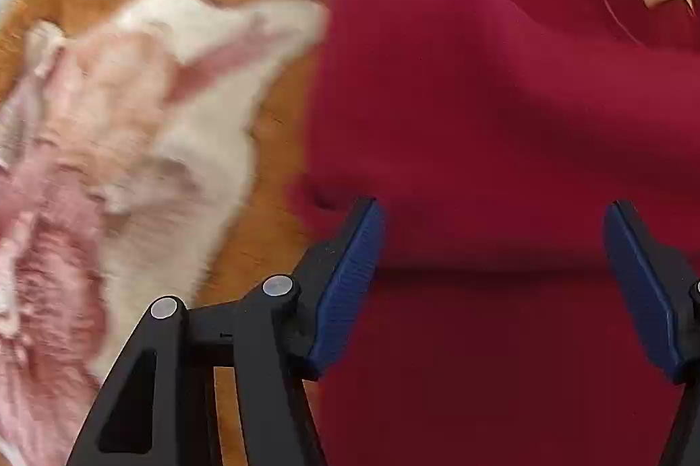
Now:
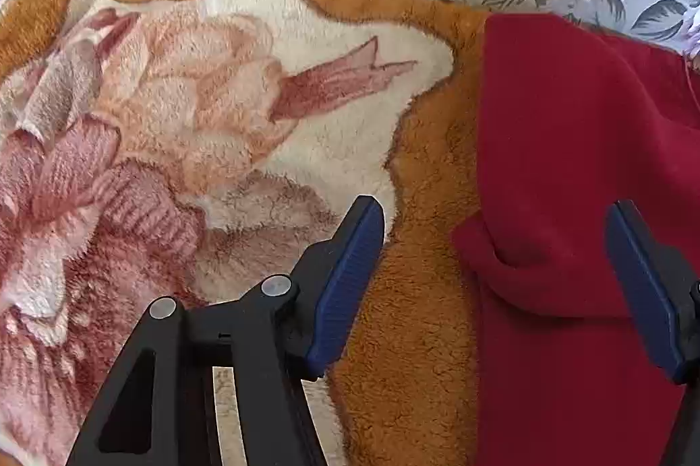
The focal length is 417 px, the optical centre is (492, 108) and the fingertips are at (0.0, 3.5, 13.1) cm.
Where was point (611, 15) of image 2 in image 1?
out of view
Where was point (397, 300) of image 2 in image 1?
[246, 263]
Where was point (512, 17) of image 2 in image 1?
out of view
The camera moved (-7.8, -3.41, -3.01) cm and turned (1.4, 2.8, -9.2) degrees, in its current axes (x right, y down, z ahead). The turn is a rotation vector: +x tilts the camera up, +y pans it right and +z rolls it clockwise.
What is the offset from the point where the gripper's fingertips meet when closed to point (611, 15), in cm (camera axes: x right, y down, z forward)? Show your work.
In image 1: out of view, so can't triangulate
Estimated depth ~ 29.5 cm
Right of the camera ~ 8.8 cm
Down from the camera ~ -6.9 cm
Offset = (right, down, depth) - fingertips = (8.8, -6.9, 29.5) - (0.0, 3.5, 13.1) = (8.8, -10.4, 16.4) cm
Between the fingers? no
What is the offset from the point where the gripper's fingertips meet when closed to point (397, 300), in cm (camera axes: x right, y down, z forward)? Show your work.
In image 1: (246, 263)
Lens distortion: too large to triangulate
Estimated depth ~ 16.9 cm
Right of the camera ~ -4.3 cm
Down from the camera ~ 8.6 cm
Offset = (right, down, depth) - fingertips = (-4.3, 8.6, 16.9) - (0.0, 3.5, 13.1) = (-4.3, 5.1, 3.8) cm
Between the fingers? no
